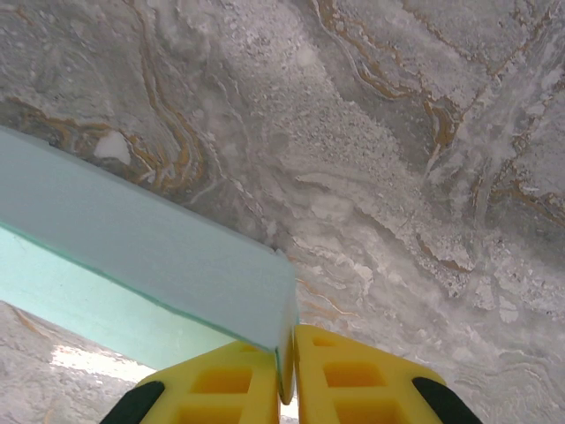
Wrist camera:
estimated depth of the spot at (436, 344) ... 206 mm
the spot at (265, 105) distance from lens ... 207 mm
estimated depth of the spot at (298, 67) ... 208 mm
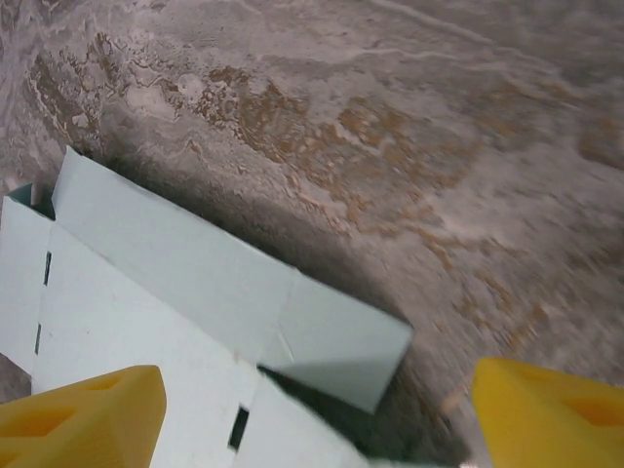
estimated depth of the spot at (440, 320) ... 129 mm
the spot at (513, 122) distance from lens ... 112 mm
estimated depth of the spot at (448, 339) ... 128 mm
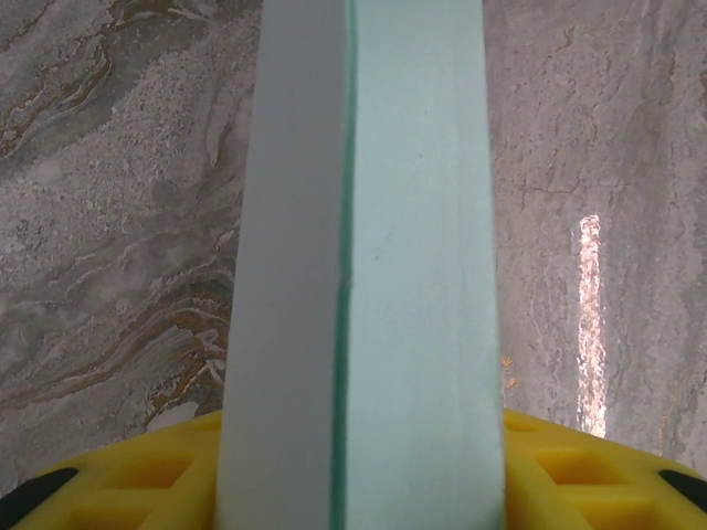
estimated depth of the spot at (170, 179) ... 187 mm
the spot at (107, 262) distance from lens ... 178 mm
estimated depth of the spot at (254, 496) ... 56 mm
